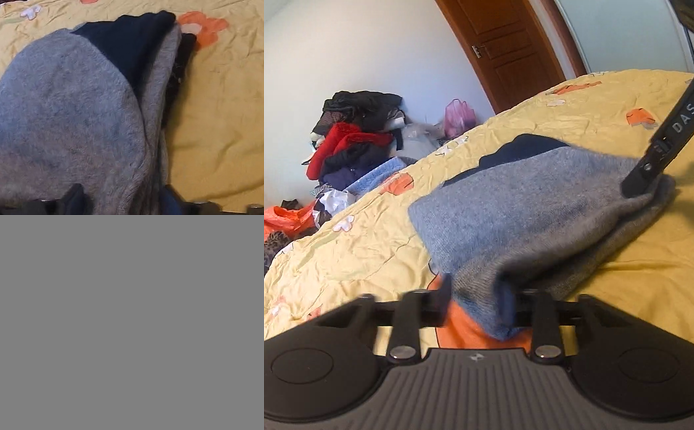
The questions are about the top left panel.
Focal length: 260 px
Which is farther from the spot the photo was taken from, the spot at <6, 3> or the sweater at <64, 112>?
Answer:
The spot at <6, 3>.
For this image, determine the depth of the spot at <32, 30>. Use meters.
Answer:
0.486 m.
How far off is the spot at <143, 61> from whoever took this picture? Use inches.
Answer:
8.5 in.
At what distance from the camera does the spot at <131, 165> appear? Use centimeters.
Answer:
15.1 cm.
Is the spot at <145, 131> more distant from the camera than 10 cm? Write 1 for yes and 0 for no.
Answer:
1
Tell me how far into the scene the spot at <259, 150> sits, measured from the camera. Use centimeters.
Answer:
16.2 cm.
